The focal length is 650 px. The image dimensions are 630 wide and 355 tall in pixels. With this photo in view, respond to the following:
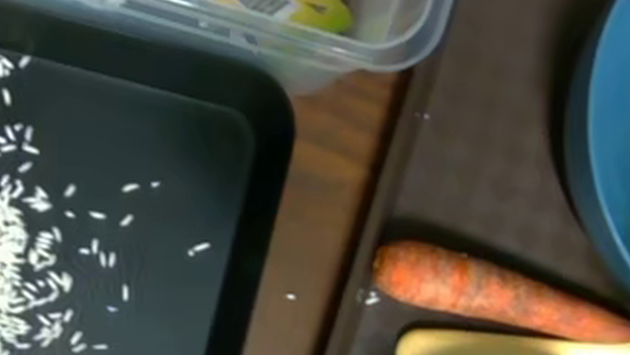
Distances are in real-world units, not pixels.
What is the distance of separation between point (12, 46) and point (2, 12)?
20 mm

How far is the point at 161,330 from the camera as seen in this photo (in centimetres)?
27.1

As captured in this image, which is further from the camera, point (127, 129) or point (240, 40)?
point (127, 129)

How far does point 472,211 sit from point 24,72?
0.692 feet

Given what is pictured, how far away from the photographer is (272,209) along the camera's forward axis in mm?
261

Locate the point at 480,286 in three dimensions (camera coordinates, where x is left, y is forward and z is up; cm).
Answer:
(-6.8, 28.2, -4.7)

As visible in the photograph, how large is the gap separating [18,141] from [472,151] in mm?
205

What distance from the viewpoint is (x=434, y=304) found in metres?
0.281

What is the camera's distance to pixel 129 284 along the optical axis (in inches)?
10.61

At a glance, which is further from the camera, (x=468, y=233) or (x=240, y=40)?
(x=468, y=233)

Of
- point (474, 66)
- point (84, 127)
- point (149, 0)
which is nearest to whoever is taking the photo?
point (149, 0)

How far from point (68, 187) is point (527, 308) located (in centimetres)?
20.5

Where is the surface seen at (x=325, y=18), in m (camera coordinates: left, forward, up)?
(-0.003, 0.278, 0.066)

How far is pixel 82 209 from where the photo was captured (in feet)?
0.877

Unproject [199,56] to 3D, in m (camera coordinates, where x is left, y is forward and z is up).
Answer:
(0.046, 0.254, 0.047)

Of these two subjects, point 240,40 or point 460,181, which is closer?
point 240,40

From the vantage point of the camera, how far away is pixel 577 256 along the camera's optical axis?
322 mm

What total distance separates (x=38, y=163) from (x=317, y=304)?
0.139 m

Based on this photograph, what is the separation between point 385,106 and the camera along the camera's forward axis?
308 mm

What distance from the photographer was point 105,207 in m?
0.270

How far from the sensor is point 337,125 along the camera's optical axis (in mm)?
302

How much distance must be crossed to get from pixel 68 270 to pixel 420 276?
0.150m

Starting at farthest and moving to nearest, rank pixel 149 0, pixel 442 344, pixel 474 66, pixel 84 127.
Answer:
pixel 474 66 > pixel 442 344 > pixel 84 127 > pixel 149 0
